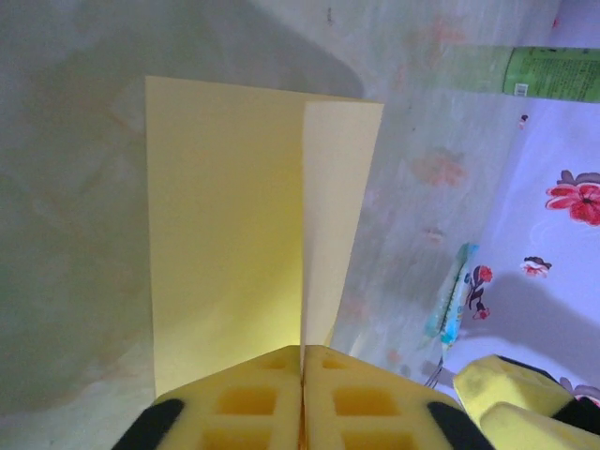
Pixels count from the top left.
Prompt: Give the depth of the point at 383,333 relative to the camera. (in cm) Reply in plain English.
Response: It's 28.3 centimetres away.

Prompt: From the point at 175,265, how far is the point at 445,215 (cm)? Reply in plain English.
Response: Best guess: 30.5 centimetres.

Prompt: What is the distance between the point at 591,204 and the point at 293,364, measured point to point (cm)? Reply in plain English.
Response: Around 72.5 centimetres, point to point.

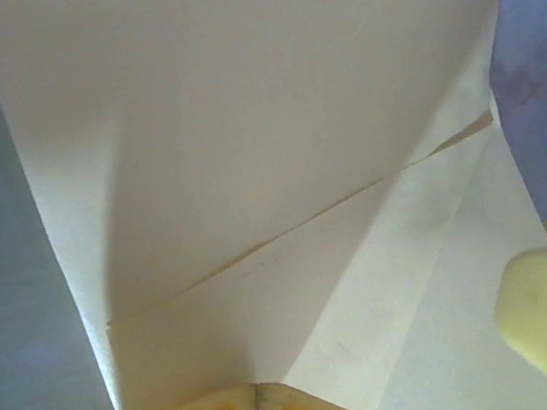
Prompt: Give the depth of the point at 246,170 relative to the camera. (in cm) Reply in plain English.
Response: It's 8.6 centimetres away.

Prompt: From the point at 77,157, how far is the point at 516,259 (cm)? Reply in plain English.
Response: Best guess: 7.4 centimetres.

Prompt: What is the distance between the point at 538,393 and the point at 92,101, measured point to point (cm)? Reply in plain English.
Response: Around 15.0 centimetres, point to point.

